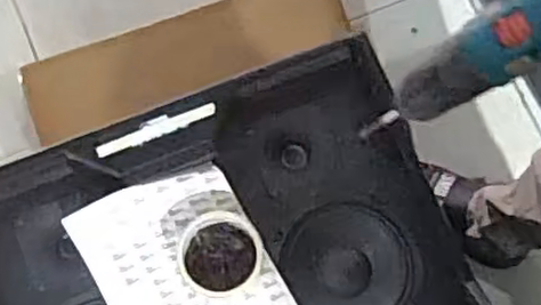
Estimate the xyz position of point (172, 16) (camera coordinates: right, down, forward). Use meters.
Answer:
(-0.178, -0.248, 1.385)

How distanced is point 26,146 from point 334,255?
2.523 feet

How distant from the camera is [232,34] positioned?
4.519 ft

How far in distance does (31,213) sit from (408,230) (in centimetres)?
41.4

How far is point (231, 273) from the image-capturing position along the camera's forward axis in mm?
769

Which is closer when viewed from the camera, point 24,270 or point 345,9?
point 24,270

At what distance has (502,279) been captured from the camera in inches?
52.31

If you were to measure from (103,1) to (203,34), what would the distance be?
204mm

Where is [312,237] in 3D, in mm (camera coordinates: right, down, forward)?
(46, 92, 823)

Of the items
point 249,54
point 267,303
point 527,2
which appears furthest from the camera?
point 249,54

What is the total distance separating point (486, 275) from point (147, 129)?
0.77 m

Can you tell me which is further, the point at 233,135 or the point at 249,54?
the point at 249,54

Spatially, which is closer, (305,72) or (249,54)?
(305,72)

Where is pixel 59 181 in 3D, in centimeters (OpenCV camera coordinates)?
(-22.9, 3.1, 81.8)

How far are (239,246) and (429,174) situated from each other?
583 millimetres

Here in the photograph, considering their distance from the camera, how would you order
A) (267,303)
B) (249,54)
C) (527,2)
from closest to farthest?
(527,2) < (267,303) < (249,54)

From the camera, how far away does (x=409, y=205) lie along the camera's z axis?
2.771ft

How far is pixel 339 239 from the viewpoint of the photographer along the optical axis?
826mm

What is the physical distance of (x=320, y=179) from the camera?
0.84 m

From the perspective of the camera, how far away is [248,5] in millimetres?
1381

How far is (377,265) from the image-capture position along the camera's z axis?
82.0cm

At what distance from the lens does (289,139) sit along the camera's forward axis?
0.85 metres

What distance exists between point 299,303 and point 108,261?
20.8cm
